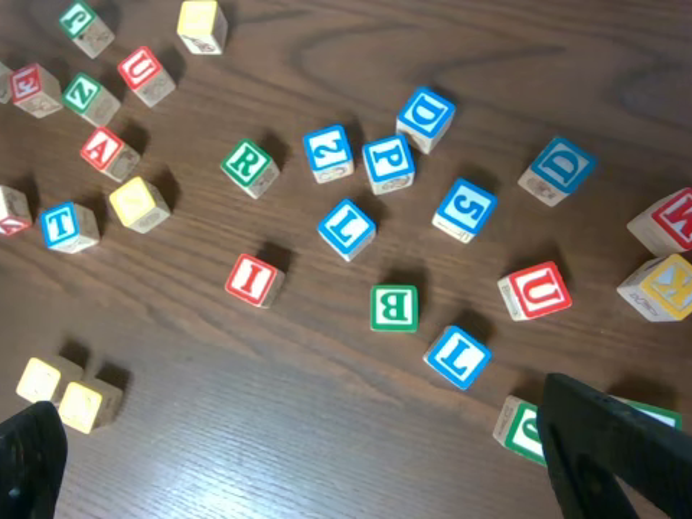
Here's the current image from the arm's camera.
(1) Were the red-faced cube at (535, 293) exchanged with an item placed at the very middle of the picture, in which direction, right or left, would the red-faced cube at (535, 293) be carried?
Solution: left
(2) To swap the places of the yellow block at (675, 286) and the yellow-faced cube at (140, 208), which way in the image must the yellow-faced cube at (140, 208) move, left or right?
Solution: right
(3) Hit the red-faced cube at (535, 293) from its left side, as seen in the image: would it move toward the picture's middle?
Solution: no
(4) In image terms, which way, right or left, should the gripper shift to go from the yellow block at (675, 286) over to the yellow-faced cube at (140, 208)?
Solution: left
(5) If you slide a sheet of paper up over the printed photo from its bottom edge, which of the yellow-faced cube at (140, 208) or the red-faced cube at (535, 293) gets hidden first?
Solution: the red-faced cube
